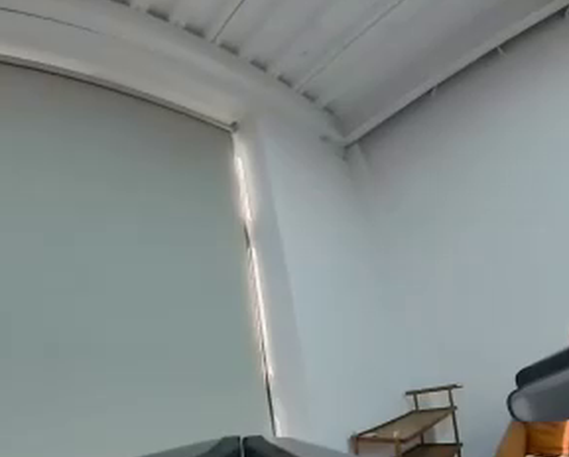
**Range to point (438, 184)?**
I'd say 2.06 m.

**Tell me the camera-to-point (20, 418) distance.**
Roughly 0.56 m.

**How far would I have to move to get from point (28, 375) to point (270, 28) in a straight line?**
My estimate is 2.20 m.

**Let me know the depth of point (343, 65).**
Around 2.15 m.

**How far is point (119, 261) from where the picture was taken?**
Its depth is about 1.07 m.

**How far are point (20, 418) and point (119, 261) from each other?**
About 0.69 m apart.

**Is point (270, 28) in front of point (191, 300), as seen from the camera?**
Nope

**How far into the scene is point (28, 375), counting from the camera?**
I'd say 0.65 m.

